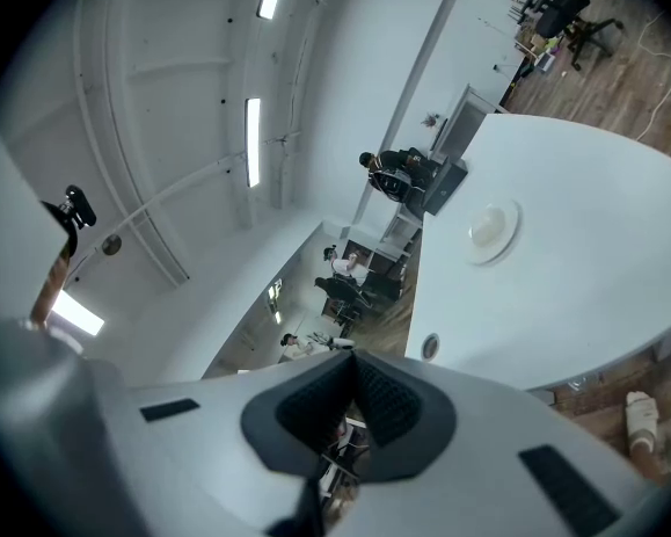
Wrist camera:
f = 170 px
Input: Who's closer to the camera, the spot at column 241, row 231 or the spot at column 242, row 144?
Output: the spot at column 242, row 144
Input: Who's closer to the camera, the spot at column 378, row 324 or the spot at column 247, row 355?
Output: the spot at column 378, row 324
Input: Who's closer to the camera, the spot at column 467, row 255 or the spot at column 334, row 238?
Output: the spot at column 467, row 255
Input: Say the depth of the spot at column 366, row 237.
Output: ~12.2 feet
